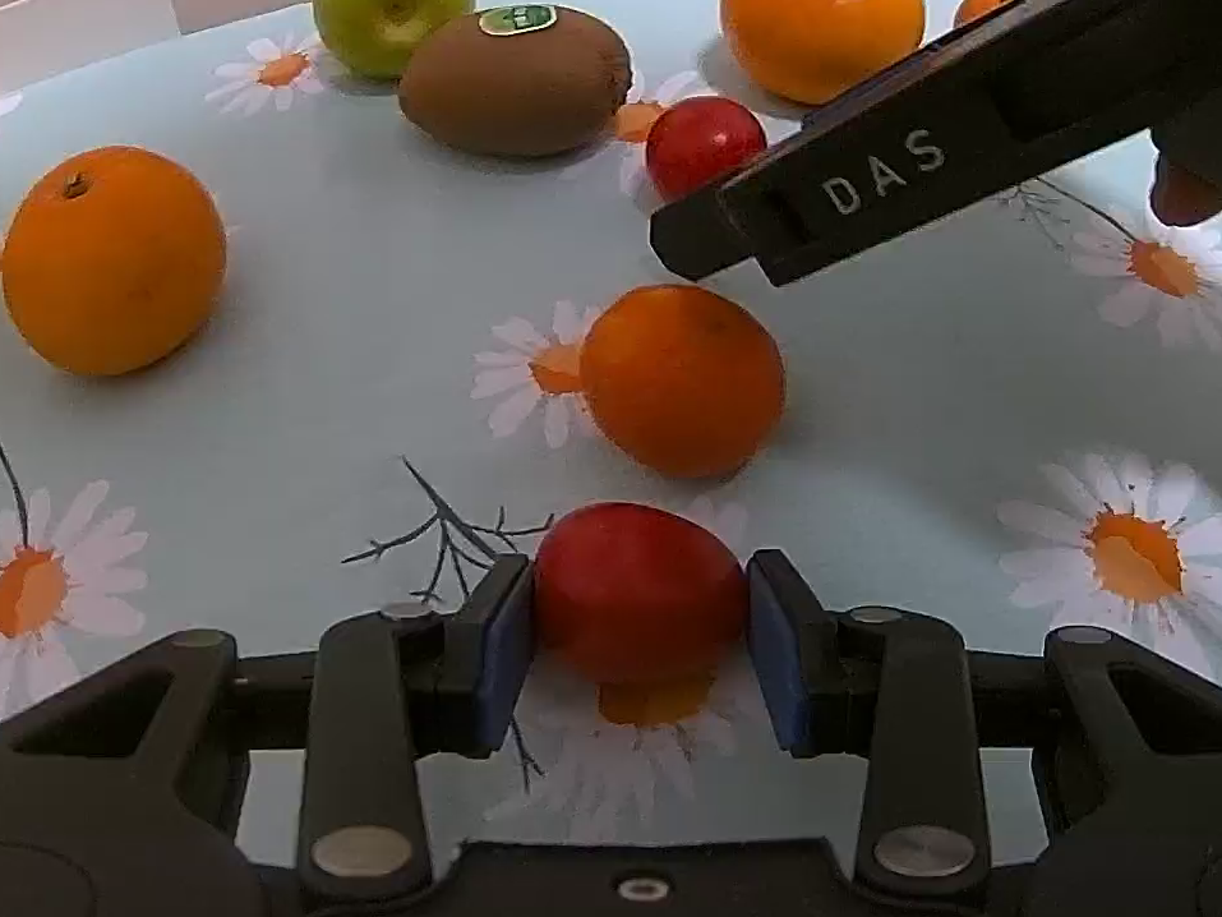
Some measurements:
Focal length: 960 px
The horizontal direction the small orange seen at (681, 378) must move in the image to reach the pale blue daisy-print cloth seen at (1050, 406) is right.
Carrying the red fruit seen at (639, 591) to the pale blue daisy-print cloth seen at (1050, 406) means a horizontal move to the right in the frame.
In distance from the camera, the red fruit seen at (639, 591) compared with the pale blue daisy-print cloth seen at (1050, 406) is closer.
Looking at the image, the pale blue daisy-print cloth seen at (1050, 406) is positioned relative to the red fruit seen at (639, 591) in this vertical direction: up.
